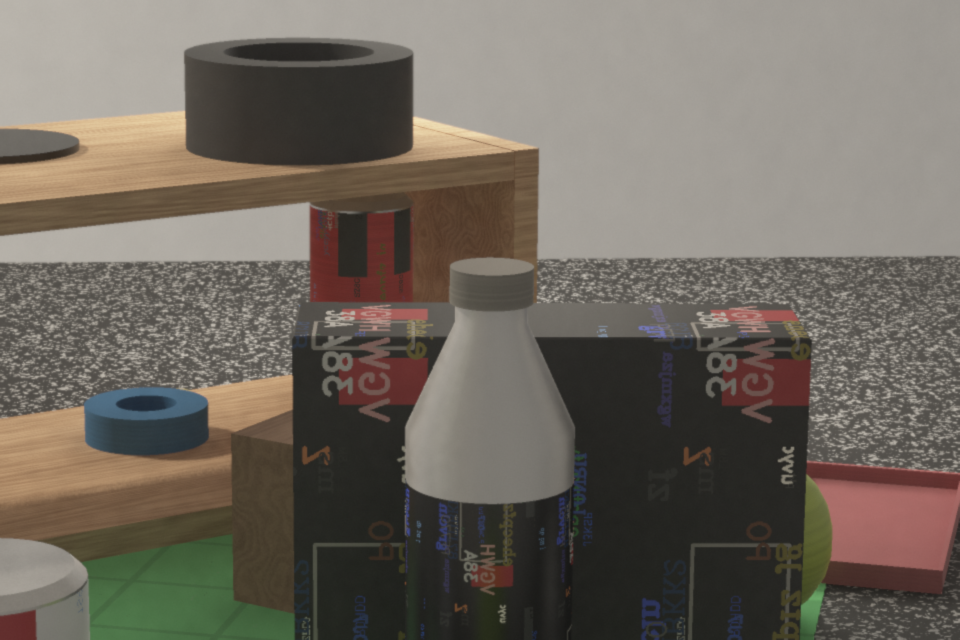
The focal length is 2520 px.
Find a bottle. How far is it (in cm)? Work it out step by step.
Pixel: (489, 474)
Edges: (406, 448), (574, 448)
Size in pixels = 574 − 406 = 168 px
True size ≈ 6.0 cm
Distance from the camera = focal length × true size / size in pixels = 2520 × 6.0 / 168 = 90.0 cm
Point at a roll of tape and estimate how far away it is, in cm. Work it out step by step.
Pixel: (146, 421)
Edges: (84, 421), (208, 421)
Size in pixels = 208 − 84 = 124 px
True size ≈ 6.4 cm
Distance from the camera = focal length × true size / size in pixels = 2520 × 6.4 / 124 = 130.1 cm
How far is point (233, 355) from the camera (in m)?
1.57
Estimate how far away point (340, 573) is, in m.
0.98
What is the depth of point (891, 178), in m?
4.77
